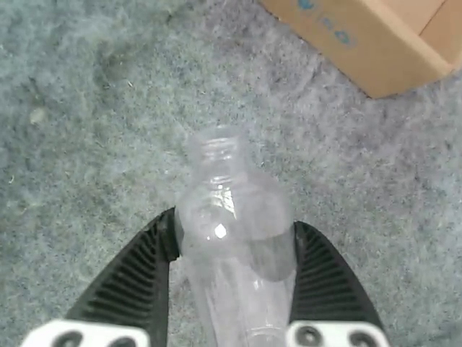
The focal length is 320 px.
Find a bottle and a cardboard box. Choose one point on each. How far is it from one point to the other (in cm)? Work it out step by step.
Bottle: pixel (233, 218), depth ≈ 12.7 cm
Cardboard box: pixel (395, 46), depth ≈ 13.2 cm
Gap across the image ≈ 9.5 cm
Depth gap = 13.2 - 12.7 = 0.5 cm
Straight-line distance = √(gap across the image² + depth gap²) = √(9.5² + 0.5²) = 9.5 cm
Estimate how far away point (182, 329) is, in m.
0.173
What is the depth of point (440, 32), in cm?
16.0
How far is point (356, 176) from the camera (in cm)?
18.5
